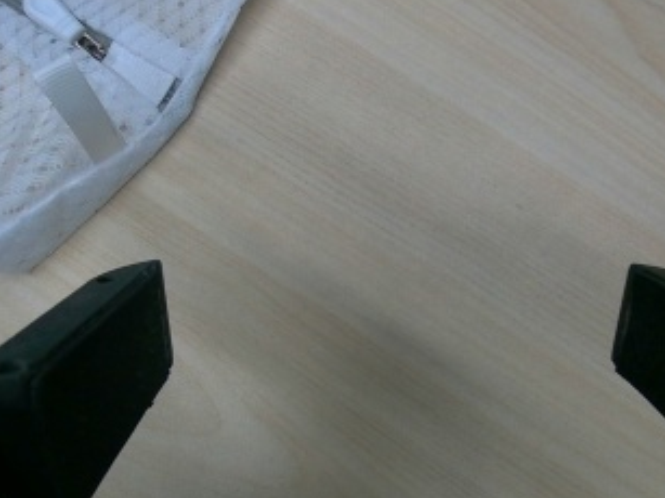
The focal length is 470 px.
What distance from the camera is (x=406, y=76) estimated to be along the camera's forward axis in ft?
0.525

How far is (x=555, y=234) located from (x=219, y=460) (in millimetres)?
129

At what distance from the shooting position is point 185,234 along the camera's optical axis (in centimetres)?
15.3

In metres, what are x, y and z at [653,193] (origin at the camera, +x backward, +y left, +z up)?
(-0.156, -0.110, 0.019)

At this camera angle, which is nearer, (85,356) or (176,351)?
(85,356)

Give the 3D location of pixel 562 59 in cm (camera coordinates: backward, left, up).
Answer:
(-16.1, -8.1, 6.6)

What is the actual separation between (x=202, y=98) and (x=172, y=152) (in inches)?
0.82

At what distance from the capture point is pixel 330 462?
145mm

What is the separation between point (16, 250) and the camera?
5.61 inches

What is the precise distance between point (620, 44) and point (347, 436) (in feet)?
0.538

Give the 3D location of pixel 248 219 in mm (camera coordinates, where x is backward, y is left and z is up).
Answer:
(-154, 27, 9)

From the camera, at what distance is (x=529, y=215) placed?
155 millimetres

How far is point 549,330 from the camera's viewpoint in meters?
0.150

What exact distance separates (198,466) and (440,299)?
0.299 feet

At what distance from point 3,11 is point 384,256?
0.149 m

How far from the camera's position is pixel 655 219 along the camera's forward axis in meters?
0.155

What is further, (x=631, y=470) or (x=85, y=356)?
(x=631, y=470)

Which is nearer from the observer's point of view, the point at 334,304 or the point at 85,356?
the point at 85,356

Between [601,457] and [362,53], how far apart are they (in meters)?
0.154

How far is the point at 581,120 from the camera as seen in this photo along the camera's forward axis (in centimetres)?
15.9

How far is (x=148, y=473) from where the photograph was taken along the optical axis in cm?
14.5
